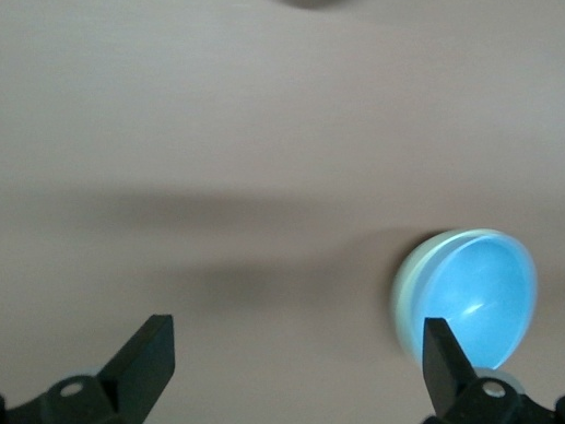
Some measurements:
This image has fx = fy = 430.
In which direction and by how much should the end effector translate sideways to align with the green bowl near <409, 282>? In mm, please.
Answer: 85 mm right
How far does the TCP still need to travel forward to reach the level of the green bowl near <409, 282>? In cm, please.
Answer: About 21.6 cm
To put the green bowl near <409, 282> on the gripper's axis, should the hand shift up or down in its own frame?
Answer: Down
